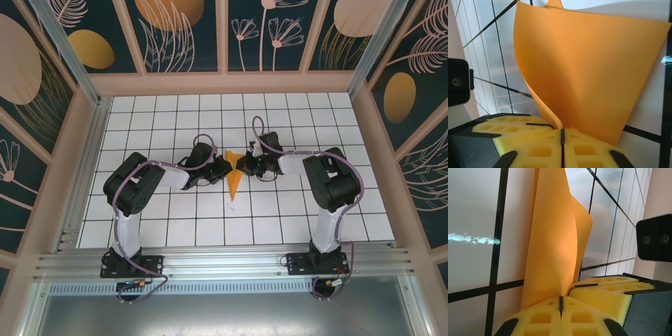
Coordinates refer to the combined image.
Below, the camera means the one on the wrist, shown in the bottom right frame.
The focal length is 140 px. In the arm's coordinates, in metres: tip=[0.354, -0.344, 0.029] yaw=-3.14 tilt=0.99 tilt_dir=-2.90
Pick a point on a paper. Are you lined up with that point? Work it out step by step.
Paper: at (553, 238)
Going straight down, the gripper lands at: (540, 295)
Error right in the image ≈ -0.006 m, ignoring height (the point only appears right of the landing spot because of the viewpoint)
Error up in the image ≈ 0.045 m
Image right, in the arm's axes = (cos(yaw), sin(yaw)) = (cos(-3.14), sin(-3.14)) = (-1.000, -0.002)
Image up, in the arm's axes = (-sin(yaw), cos(yaw)) = (0.002, -1.000)
Move = error right · image right + error up · image up = -0.006 · (-1.000, -0.002) + 0.045 · (0.002, -1.000) = (0.006, -0.045) m
New position = tip + move = (0.354, -0.344) + (0.006, -0.045) = (0.360, -0.389) m
Length of the move = √(0.006² + (-0.045)²) = 0.045 m
Lined up (within 0.02 m)? 0.045 ≥ 0.02, so no
